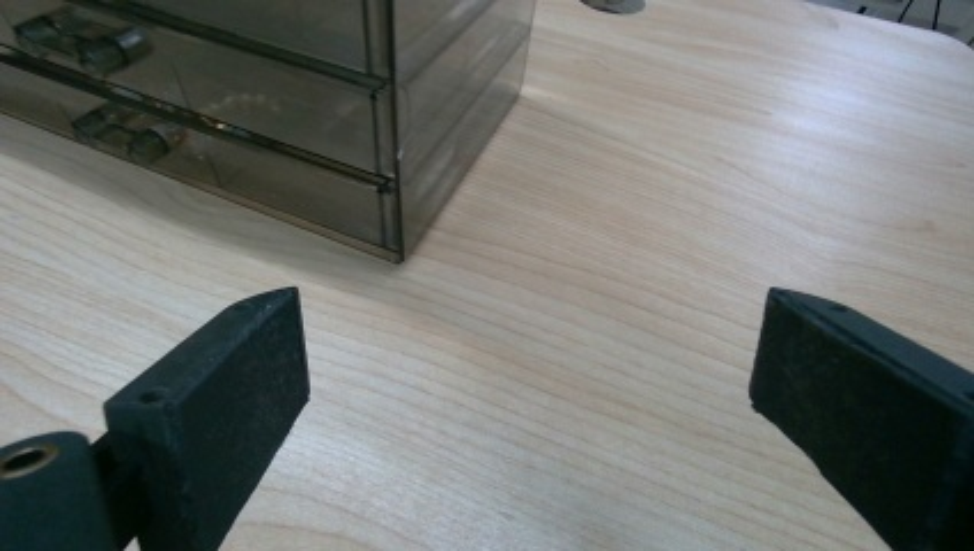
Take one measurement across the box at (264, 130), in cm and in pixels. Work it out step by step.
Physical size: about 19.2 cm
Edge pixels: (44, 130), (495, 130)
Size in pixels = 495 - 44 = 451 px
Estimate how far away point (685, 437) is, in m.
0.152
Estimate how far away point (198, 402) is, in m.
0.062
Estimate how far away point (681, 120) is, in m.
0.261
